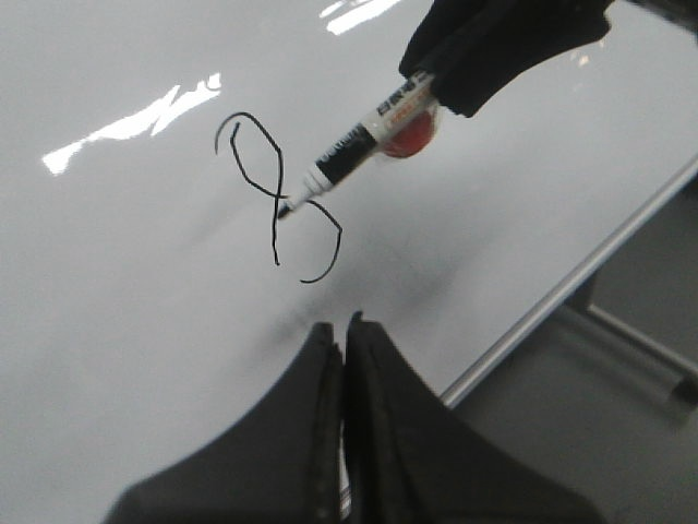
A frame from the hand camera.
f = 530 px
Q1. How far apart are the surface at column 16, row 381 and the marker at column 359, row 149 in real space, point to point, in centimeters?
A1. Estimated: 22.1 cm.

Q2. How far is the surface at column 387, row 359 away from the surface at column 422, row 321, in centimeters?
A2. About 32.1 cm, straight-line.

Q3. Distance from the surface at column 354, row 333 to the surface at column 328, row 185, in centimeters?
A3. approx 13.6 cm

Q4. For this image, determine the depth of the marker at column 359, row 149. Measure in centimeters.
A4. I'd estimate 23.9 cm.

